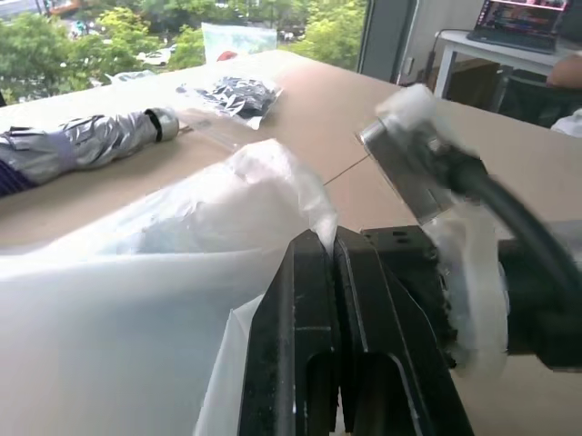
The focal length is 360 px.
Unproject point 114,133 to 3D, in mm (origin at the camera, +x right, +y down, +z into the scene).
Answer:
(-184, -89, 369)

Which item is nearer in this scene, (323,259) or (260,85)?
(323,259)

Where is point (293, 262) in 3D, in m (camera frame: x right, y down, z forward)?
(0.000, 0.009, 0.075)

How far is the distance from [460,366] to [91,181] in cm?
34.8

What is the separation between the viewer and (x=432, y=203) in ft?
0.41

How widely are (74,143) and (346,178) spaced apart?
0.27 m

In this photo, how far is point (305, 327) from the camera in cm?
6.0

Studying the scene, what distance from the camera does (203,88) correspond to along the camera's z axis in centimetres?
51.9

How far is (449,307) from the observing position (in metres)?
0.12

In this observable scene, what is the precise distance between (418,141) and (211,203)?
2.78 inches

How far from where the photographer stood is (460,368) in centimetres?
12.3

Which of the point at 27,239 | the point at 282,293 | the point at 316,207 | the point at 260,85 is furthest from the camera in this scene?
the point at 260,85

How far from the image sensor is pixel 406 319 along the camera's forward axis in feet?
0.20

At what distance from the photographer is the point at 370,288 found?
0.07 metres

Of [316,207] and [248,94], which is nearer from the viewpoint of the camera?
[316,207]

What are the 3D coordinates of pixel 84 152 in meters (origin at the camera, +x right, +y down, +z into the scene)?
(-0.204, -0.066, 0.351)

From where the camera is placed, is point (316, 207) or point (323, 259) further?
point (316, 207)

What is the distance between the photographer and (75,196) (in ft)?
1.06

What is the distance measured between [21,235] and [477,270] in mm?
316

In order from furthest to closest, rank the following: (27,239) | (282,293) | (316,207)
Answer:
(27,239) > (316,207) > (282,293)

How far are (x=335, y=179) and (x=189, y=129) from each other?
20.1 centimetres

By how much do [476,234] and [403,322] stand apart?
2.74 inches

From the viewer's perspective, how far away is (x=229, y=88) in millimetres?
509
